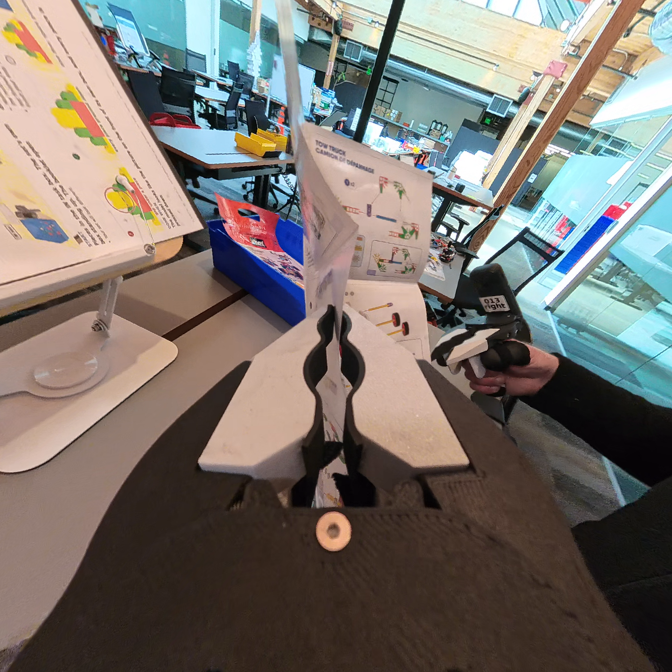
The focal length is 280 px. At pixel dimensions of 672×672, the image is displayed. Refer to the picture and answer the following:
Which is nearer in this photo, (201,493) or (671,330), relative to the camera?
(201,493)

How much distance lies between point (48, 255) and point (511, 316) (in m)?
0.563

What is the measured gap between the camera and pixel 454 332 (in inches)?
17.39

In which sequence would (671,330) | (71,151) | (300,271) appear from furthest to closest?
1. (671,330)
2. (300,271)
3. (71,151)

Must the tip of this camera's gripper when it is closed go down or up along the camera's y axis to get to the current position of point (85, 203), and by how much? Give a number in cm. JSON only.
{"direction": "up", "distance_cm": 12.5}

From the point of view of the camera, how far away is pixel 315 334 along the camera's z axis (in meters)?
0.108

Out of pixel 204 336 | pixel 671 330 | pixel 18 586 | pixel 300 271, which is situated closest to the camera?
pixel 18 586

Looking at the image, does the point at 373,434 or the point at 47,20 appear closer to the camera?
the point at 373,434

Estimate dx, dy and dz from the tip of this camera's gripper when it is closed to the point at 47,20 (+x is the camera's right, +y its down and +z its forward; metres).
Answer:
(-0.308, -0.321, 0.149)

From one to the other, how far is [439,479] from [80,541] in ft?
1.209

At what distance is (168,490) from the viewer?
59 mm

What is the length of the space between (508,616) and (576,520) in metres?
2.222

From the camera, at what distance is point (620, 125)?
449.6 centimetres

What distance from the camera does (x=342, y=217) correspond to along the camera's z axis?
0.109m

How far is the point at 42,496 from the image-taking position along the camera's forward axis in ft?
0.915

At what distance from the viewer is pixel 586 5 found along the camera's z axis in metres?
3.984

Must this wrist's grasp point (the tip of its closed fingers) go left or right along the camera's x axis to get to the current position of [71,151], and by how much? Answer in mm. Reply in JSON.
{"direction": "left", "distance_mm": 282}

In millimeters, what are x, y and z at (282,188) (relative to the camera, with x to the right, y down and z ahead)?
(-731, -2029, 3888)

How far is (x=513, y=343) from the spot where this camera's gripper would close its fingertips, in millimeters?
338

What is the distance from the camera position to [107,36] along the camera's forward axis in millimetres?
3180

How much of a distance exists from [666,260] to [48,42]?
384.8 centimetres

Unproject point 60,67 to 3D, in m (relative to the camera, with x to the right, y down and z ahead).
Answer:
(-0.297, -0.291, 0.305)

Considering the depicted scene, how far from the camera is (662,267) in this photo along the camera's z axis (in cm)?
246.6

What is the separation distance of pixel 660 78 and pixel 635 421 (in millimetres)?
6456

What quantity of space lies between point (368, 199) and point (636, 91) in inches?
280.25

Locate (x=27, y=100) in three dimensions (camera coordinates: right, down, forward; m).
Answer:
(-0.303, -0.231, 0.277)

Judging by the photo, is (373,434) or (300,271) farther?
(300,271)
